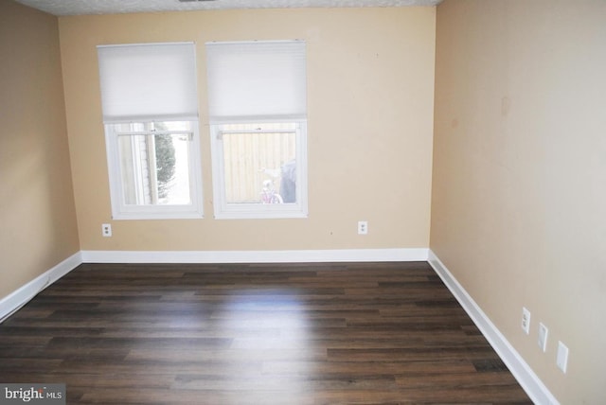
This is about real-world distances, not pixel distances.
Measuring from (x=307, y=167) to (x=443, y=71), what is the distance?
1495mm

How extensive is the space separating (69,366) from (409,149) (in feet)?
10.5

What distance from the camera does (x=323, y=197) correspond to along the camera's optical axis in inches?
152

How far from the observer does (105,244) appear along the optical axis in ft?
13.1

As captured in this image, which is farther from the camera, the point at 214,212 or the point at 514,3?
the point at 214,212

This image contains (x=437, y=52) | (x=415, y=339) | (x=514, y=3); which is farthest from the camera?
(x=437, y=52)

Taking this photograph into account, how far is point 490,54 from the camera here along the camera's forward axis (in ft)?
8.20

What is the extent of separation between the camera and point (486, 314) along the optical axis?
261 cm

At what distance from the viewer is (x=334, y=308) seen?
3010 mm

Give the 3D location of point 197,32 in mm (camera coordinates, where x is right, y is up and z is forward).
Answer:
(-983, 1583, 3615)

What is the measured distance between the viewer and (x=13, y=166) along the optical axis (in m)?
3.12

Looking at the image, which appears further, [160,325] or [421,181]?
[421,181]

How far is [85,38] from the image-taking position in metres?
3.65

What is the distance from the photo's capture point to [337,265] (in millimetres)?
3873

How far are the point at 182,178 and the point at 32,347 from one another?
190cm

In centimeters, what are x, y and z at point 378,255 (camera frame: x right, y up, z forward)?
(76, -53, 394)

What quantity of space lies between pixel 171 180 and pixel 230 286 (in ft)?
4.19

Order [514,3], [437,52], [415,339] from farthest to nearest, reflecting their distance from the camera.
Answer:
[437,52], [415,339], [514,3]

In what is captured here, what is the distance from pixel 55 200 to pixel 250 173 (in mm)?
1823

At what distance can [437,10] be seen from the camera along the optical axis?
11.4 ft

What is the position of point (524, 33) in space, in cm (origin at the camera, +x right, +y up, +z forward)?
(118, 90, 208)

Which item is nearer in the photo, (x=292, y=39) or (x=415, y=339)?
(x=415, y=339)

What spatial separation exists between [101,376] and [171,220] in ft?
6.15
